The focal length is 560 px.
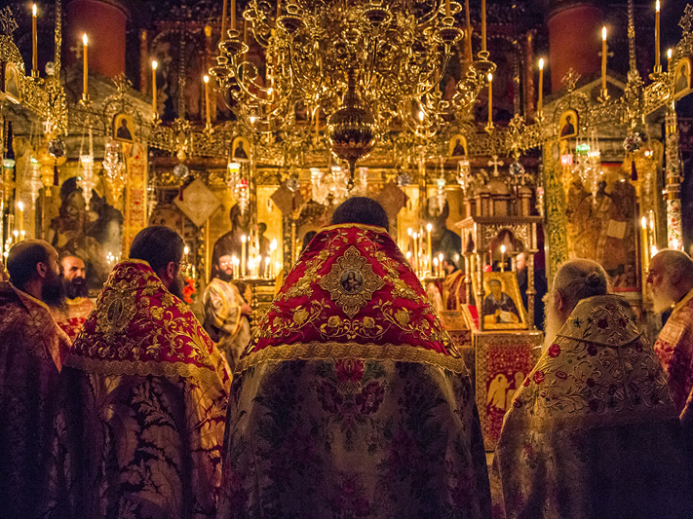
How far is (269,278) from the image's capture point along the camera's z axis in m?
5.69

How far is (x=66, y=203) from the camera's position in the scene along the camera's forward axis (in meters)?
8.61

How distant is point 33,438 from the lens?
8.96ft

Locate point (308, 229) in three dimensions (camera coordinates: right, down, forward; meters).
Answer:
(-0.64, -0.51, 9.41)

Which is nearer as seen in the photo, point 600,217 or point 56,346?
point 56,346

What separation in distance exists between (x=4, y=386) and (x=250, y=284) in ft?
10.4

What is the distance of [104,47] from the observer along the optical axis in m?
9.10

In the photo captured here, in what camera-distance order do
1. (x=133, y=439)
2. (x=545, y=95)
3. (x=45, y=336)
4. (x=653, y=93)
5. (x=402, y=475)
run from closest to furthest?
(x=402, y=475) → (x=133, y=439) → (x=45, y=336) → (x=653, y=93) → (x=545, y=95)

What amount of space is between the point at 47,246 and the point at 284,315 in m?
1.62

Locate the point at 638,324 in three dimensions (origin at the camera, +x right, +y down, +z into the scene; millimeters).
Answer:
(1209, 270, 2283)

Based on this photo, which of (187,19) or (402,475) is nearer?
(402,475)

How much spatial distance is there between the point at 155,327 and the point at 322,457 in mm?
909

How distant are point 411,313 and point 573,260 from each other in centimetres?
93

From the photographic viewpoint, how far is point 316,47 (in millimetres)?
4250

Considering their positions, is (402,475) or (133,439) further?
(133,439)

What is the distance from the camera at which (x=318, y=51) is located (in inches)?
168

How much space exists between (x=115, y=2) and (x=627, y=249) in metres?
9.20

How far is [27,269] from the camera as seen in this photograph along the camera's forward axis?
9.29ft

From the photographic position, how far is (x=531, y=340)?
5857 millimetres

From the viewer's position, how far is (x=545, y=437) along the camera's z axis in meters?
2.18

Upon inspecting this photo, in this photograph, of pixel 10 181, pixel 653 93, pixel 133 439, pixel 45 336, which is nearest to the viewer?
pixel 133 439

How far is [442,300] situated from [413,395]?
269 inches

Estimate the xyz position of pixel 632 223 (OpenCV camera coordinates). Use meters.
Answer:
(4.52, -0.57, 8.75)
